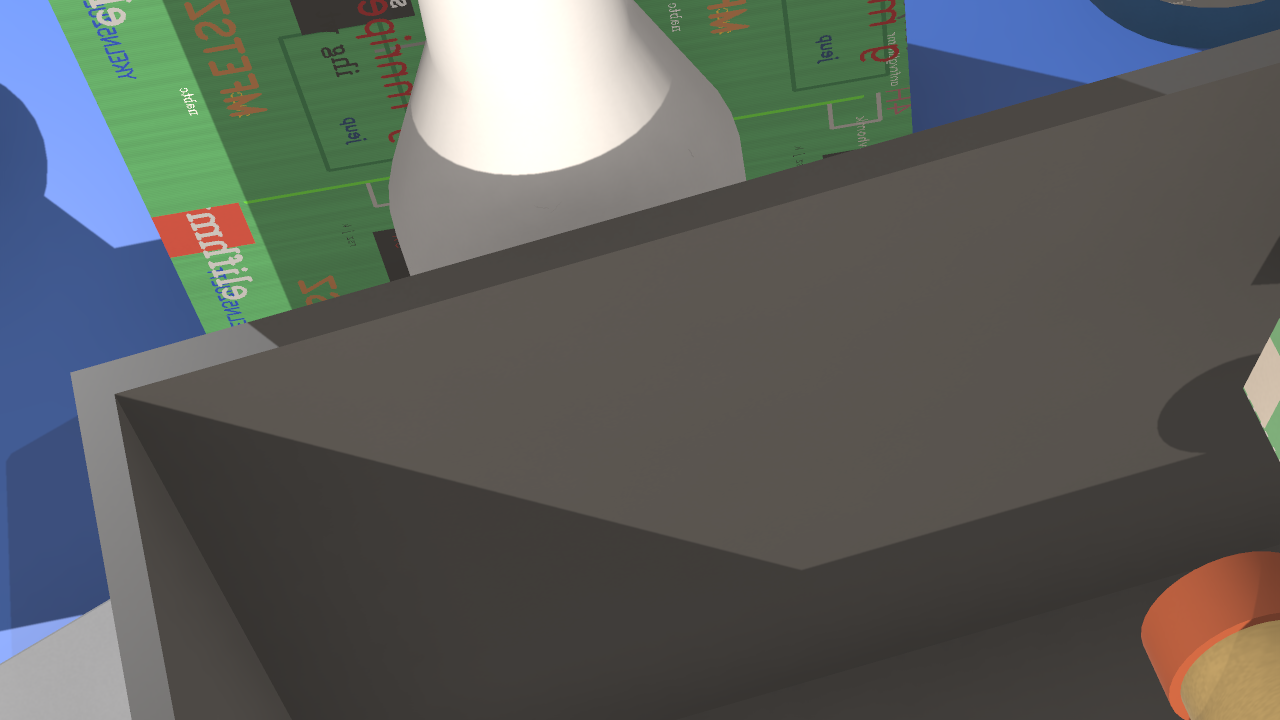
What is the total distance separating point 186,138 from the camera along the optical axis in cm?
55.5

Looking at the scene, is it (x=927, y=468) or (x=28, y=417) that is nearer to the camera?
(x=927, y=468)

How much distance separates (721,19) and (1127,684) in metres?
0.154

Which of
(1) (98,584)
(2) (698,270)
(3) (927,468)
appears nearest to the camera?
(2) (698,270)

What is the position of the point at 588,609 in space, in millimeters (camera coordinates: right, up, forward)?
(-9, -46, 520)

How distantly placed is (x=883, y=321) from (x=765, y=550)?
71mm

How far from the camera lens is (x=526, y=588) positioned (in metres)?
0.507

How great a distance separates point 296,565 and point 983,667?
0.512 ft

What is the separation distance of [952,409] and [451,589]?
94mm

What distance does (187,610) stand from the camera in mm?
435

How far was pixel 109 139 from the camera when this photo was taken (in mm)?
665

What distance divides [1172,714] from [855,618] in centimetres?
6.6

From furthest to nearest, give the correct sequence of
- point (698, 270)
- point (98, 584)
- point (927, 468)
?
point (98, 584)
point (927, 468)
point (698, 270)

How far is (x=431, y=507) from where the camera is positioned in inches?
18.71

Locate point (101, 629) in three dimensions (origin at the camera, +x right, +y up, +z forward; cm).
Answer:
(-10.7, -5.4, 56.5)

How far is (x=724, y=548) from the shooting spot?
1.685ft

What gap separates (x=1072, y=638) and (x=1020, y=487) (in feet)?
0.186

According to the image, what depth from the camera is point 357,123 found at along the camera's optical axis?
1.829 ft

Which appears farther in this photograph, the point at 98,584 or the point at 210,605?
the point at 98,584

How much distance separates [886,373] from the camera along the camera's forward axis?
0.477 metres

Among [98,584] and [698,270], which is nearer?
[698,270]

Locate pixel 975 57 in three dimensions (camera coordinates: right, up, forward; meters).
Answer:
(0.077, 0.069, 0.648)

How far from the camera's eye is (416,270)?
46.9 centimetres
